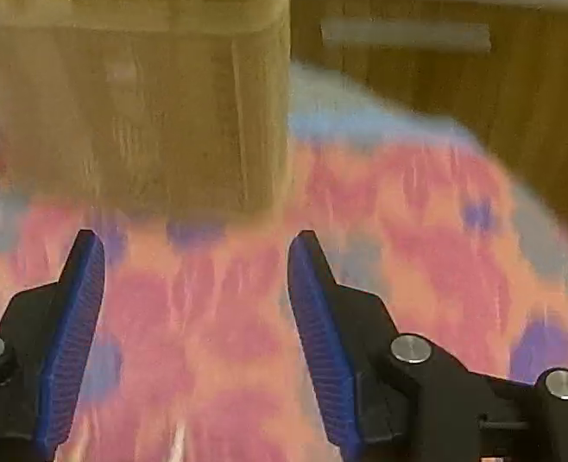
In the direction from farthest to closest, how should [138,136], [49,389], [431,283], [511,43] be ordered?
[511,43]
[431,283]
[138,136]
[49,389]

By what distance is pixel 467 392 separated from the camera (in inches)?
3.01

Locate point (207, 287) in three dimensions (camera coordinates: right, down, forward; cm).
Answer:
(-4.1, 3.1, 28.5)

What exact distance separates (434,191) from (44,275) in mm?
239

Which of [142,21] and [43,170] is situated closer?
[142,21]

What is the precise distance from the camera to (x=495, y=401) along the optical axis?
0.079m

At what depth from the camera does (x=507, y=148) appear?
500 millimetres

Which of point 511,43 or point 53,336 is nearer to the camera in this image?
point 53,336

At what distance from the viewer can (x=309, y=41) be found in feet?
1.363

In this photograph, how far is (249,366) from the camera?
25.9 cm

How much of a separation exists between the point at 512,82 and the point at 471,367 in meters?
0.292

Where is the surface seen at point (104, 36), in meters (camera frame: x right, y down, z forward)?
(-0.076, -0.082, 0.205)

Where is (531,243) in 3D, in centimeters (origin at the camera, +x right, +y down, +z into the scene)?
(14.9, 1.4, 29.6)

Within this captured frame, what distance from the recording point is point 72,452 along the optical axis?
227mm

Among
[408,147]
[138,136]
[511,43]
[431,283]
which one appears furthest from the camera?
[511,43]

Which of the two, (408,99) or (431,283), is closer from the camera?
(431,283)

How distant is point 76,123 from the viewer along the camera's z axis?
0.257 meters

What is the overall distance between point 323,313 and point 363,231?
0.213 metres

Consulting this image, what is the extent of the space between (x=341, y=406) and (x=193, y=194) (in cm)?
22.2

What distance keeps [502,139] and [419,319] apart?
293mm

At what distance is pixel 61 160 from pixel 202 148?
9.2cm

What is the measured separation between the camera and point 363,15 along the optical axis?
0.393 meters

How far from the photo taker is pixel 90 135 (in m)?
0.263
